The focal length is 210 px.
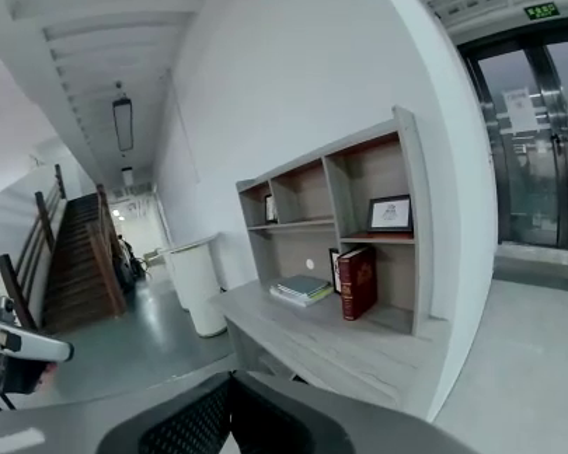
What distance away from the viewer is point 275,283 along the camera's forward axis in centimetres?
120.9

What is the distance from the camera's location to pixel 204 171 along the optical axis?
1850 mm

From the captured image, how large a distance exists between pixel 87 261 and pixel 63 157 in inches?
159.34

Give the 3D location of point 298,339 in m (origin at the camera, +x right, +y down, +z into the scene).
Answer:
(0.058, 0.367, 0.639)

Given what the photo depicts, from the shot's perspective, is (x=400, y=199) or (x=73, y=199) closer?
(x=400, y=199)

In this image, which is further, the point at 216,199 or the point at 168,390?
the point at 216,199

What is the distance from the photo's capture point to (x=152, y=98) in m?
2.156

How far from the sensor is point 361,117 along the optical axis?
71.1cm

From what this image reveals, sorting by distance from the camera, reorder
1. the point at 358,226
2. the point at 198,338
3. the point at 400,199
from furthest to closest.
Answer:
1. the point at 198,338
2. the point at 358,226
3. the point at 400,199

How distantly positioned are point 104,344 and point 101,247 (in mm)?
1274

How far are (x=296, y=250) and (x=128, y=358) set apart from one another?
1.612 meters

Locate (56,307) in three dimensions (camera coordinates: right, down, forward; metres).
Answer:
(-3.352, 1.038, 1.871)

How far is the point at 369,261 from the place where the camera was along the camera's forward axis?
76.1 centimetres

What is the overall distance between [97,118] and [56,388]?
3.008m

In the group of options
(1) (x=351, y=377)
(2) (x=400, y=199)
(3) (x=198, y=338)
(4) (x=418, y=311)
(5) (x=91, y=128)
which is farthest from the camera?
(5) (x=91, y=128)

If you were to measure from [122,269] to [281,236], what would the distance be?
351.5cm

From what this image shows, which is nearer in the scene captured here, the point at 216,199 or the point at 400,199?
the point at 400,199

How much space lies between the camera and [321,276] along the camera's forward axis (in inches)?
40.80

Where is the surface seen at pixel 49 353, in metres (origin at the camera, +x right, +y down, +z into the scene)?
(-0.244, 0.123, 0.111)

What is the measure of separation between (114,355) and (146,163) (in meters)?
3.758

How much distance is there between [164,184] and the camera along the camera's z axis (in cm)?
331.3

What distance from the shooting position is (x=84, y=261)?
2.678 meters

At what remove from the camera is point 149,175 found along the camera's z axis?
4363 millimetres
